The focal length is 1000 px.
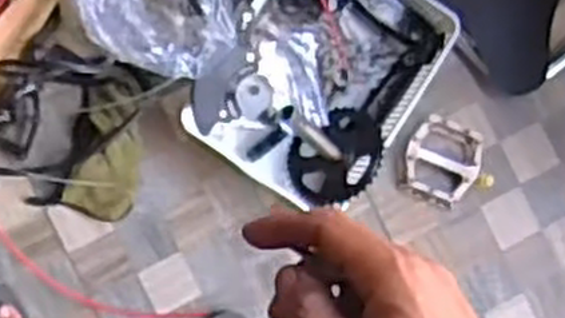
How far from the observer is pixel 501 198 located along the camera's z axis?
1.41m

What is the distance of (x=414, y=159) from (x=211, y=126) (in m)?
0.30

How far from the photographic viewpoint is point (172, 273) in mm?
1355

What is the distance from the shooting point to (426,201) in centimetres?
139.6

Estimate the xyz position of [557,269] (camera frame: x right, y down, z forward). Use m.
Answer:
(0.390, 0.156, 1.428)

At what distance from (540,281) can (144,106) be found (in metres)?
0.60

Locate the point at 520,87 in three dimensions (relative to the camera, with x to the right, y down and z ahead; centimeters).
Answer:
(33.6, -10.1, 141.3)

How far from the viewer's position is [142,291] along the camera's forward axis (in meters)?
1.35

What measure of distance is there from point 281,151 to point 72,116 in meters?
0.28

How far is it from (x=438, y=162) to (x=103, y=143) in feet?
1.51

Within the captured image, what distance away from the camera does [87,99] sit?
134.3 centimetres

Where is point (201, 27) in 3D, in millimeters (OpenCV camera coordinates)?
(-99, -160, 1209)

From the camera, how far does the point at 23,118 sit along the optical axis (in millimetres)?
1324

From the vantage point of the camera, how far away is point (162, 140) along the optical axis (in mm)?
1339

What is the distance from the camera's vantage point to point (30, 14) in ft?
4.19

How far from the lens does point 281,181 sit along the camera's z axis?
136.3cm

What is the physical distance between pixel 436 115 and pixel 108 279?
1.643ft
